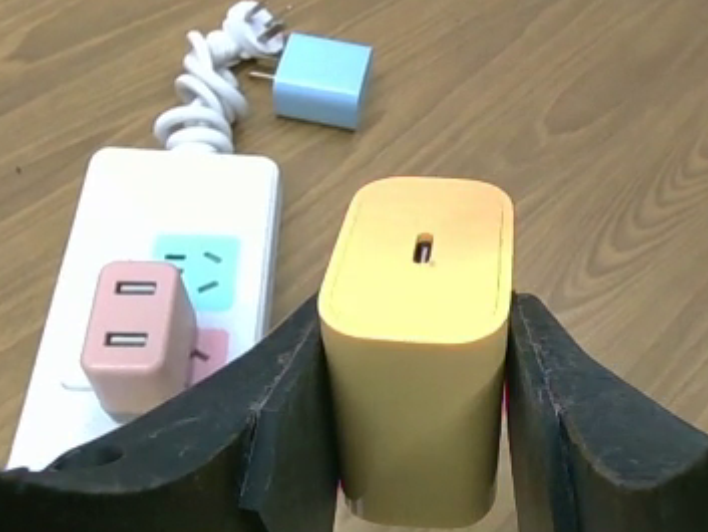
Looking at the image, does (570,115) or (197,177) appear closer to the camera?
(197,177)

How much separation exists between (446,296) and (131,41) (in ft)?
1.17

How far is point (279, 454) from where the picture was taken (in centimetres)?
9.3

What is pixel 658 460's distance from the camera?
2.69 inches

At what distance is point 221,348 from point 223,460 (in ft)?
0.75

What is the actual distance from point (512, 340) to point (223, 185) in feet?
0.78

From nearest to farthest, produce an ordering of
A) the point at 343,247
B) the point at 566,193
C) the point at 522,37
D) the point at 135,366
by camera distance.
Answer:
the point at 343,247, the point at 135,366, the point at 566,193, the point at 522,37

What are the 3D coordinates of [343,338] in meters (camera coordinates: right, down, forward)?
(-0.001, 0.010, 0.109)

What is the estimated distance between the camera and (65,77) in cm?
40.6

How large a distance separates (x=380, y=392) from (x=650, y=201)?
31.4 centimetres

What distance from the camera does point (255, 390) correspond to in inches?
3.88

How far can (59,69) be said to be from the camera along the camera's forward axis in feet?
1.34

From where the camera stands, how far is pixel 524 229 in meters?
0.37

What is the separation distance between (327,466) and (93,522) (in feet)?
0.25

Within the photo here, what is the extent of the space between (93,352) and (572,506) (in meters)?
0.21

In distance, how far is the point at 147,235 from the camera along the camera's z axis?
12.77 inches

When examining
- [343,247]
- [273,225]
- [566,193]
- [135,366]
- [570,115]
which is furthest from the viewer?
[570,115]

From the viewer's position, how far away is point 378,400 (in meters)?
0.12

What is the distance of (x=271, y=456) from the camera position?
0.09 m

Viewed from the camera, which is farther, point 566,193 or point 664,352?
point 566,193

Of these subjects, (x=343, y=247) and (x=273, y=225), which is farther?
(x=273, y=225)

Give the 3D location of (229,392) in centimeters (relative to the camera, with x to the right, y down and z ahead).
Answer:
(-1.5, 1.5, 9.8)

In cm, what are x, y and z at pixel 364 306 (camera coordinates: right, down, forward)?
(0.2, 0.6, 11.1)
